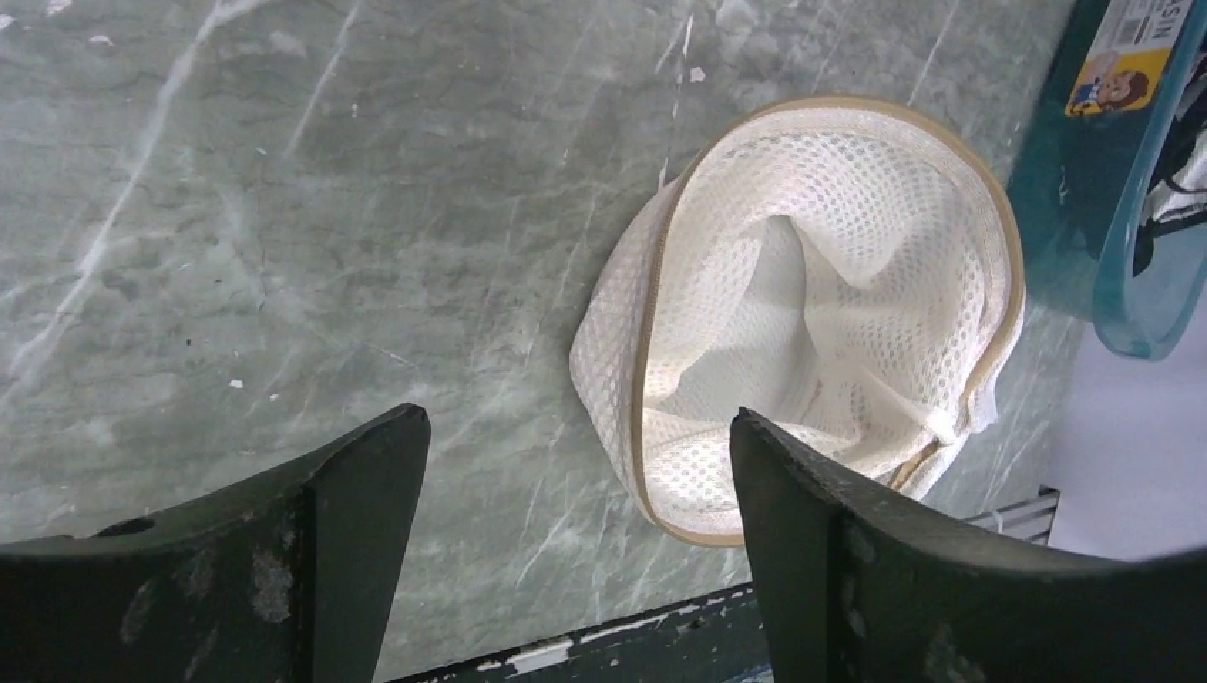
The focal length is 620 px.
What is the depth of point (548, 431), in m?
0.252
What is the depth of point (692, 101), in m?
0.259
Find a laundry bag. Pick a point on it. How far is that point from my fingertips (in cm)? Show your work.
Where the fingertips would meet: at (576, 417), depth ≈ 14.9 cm
Laundry bag: at (806, 298), depth ≈ 32.6 cm
Forward = object depth - fingertip depth = 32.6 - 14.9 = 17.7 cm
Right of the fingertips ≈ 11.5 cm
Down from the fingertips ≈ -4.3 cm
Straight-line distance = √(forward² + right² + down²) = √(17.7² + 11.5² + (-4.3)²) = 21.5 cm
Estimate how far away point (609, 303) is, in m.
0.204
